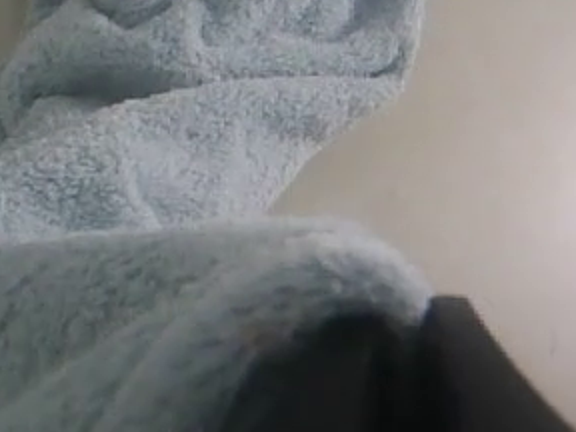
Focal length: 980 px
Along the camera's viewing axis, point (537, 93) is 52.8 centimetres out.
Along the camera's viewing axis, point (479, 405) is 8.9 centimetres out.
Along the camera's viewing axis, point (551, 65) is 54.5 centimetres out.
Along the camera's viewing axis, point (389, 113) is 46.0 centimetres out.
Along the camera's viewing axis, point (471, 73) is 50.6 centimetres out.
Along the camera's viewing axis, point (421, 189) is 45.3 centimetres out.
